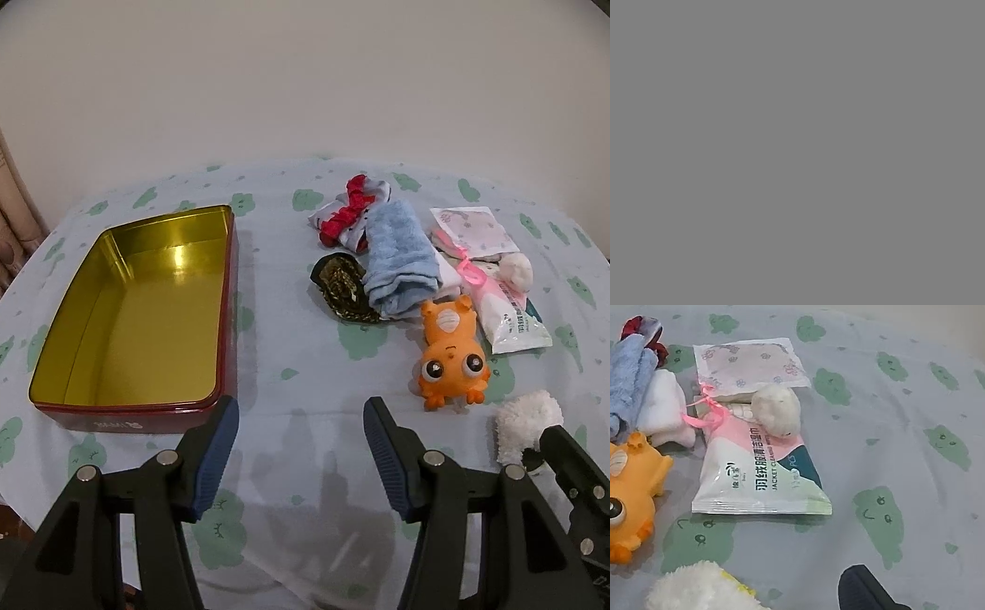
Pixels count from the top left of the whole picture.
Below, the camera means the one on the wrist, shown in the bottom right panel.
Of the two, the spot at pixel [877, 377] and the spot at pixel [913, 305], the farther is the spot at pixel [913, 305].
For the spot at pixel [942, 396] versus the spot at pixel [803, 564], closer to the camera is the spot at pixel [803, 564].
The spot at pixel [747, 384] appears at a camera distance of 28.6 cm.
The photo places the spot at pixel [864, 465] at a depth of 29.9 cm.
The depth at the spot at pixel [930, 597] is 21.8 cm.
